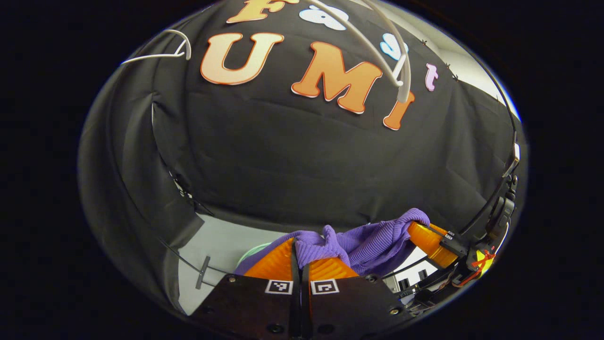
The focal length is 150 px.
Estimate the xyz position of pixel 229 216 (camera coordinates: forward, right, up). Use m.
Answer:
(0.979, -0.527, -0.365)

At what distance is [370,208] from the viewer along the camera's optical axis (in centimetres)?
103.0

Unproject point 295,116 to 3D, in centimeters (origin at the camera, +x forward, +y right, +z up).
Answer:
(60.1, -2.6, 27.0)

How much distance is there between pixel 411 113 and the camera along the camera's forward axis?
60.9 centimetres

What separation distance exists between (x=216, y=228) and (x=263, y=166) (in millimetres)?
672

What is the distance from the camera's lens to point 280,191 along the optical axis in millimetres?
867

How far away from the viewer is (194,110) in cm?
52.4

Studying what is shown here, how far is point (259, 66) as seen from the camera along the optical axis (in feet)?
1.40

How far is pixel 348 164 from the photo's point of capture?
798 mm

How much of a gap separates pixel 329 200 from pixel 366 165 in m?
0.35

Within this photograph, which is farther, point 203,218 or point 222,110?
point 203,218

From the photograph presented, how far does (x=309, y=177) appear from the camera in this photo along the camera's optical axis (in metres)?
0.83

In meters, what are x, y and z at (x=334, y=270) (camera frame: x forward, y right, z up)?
(0.086, 0.024, -0.082)

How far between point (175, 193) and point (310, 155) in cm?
87.4

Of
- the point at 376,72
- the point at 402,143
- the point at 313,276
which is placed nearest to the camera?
the point at 313,276

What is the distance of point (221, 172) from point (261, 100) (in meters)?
0.49

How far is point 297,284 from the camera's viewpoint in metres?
0.07

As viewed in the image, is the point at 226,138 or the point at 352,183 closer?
the point at 226,138

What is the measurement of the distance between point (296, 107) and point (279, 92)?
0.332 ft

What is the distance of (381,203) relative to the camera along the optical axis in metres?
0.99

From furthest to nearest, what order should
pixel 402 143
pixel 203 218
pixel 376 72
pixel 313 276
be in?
1. pixel 203 218
2. pixel 402 143
3. pixel 376 72
4. pixel 313 276

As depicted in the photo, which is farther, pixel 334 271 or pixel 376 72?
pixel 376 72

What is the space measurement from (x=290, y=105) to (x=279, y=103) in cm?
5.0
